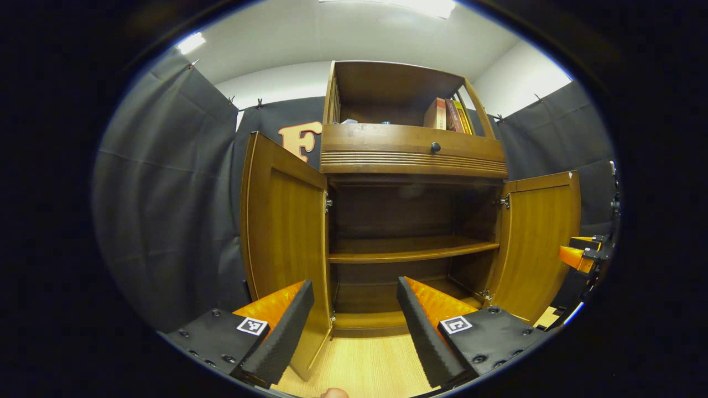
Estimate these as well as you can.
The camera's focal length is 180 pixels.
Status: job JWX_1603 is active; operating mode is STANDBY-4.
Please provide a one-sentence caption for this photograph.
A wide-angle view from a gripper faces a wooden cabinet in a room hung with dark fabric.
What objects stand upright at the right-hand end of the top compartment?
A row of books.
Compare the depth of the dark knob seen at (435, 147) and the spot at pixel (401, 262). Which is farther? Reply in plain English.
The farther one is the spot at pixel (401, 262).
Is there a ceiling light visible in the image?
Yes, there is.
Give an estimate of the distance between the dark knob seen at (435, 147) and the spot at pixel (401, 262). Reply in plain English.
approx 24.2 inches
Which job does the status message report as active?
The active job is JWX_1603.
